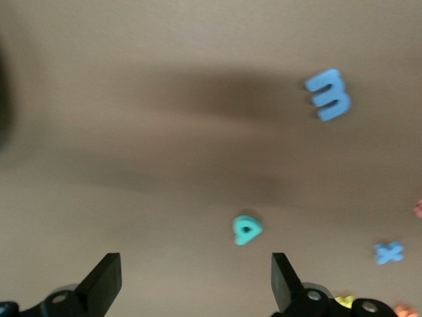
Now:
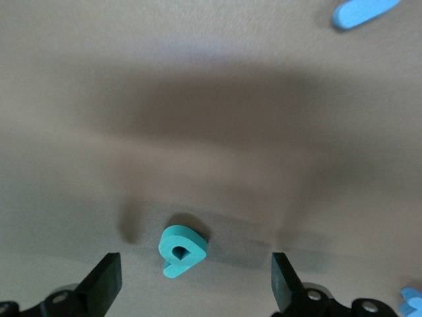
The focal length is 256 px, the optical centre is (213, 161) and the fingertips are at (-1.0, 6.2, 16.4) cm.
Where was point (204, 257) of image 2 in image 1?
[261, 231]
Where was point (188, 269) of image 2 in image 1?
[251, 239]
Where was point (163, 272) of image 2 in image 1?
[235, 241]
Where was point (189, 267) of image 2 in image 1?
[251, 238]
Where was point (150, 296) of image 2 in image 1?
[225, 258]
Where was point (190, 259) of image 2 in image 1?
[252, 233]
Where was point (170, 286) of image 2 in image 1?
[238, 251]
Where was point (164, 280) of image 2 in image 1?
[234, 246]
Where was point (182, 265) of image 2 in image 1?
[246, 237]
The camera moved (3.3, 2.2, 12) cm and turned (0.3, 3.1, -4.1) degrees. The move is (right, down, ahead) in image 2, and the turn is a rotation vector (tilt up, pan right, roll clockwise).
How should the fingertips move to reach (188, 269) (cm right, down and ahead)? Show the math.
In image 1: (251, 239)
Lens distortion: small
Without the rotation = (251, 239) rotated by (-0.3, -3.1, 4.1) degrees = (231, 242)
Disparity in x = 231 − 188 = 43 px
Pixels from centre = 231 − 213 = 18 px
Depth = (focal length × move right − pixels from centre × move ahead) / disparity = (256 × 3.3 − 18 × 12) / 43 = (844.8 − 216) / 43 = 628.8 / 43 = 14.6 cm
Right of the camera = (x − centre x) × depth / focal length = (188 − 213) × 14.6 / 256 = -1.4 cm
Down from the camera = (y − centre y) × depth / focal length = (269 − 161) × 14.6 / 256 = 6.2 cm
Offset = (right, down, depth) − fingertips = (-1.4, 6.2, 14.6) − (-1.0, 6.2, 16.4) = (-0.4, 0.0, -1.8) cm
Between the fingers? yes
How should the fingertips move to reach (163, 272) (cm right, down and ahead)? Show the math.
In image 1: (235, 241)
Lens distortion: small
Without the rotation = (235, 241) rotated by (-0.3, -3.1, 4.1) degrees = (215, 243)
Disparity in x = 215 − 163 = 52 px
Pixels from centre = 215 − 213 = 2 px
Depth = (focal length × move right − pixels from centre × move ahead) / disparity = (256 × 3.3 − 2 × 12) / 52 = (844.8 − 24) / 52 = 820.8 / 52 = 15.8 cm
Right of the camera = (x − centre x) × depth / focal length = (163 − 213) × 15.8 / 256 = -3.1 cm
Down from the camera = (y − centre y) × depth / focal length = (272 − 161) × 15.8 / 256 = 6.9 cm
Offset = (right, down, depth) − fingertips = (-3.1, 6.9, 15.8) − (-1.0, 6.2, 16.4) = (-2.1, 0.7, -0.6) cm
Between the fingers? maybe
